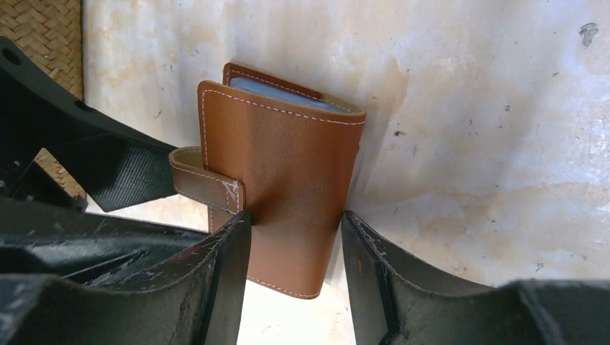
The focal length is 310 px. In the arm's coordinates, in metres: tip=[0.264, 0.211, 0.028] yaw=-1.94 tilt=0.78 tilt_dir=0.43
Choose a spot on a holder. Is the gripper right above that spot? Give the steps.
Holder: pixel (277, 172)
Spot straight below the gripper: (296, 217)
Gap right in the picture ≈ -0.002 m
Gap up in the picture ≈ 0.025 m
Picture right, in the arm's axes = (cos(yaw), sin(yaw)) = (cos(-1.94), sin(-1.94)) = (-0.361, -0.933)
Picture up, in the arm's axes = (-sin(yaw), cos(yaw)) = (0.933, -0.361)
Move = gap right · picture right + gap up · picture up = -0.002 · (-0.361, -0.933) + 0.025 · (0.933, -0.361) = (0.024, -0.007) m
Goal = tip + move = (0.264, 0.211) + (0.024, -0.007) = (0.288, 0.204) m
Length of the move = √(0.024² + (-0.007)²) = 0.025 m
Lined up (within 0.02 m)? 0.025 ≥ 0.02, so no
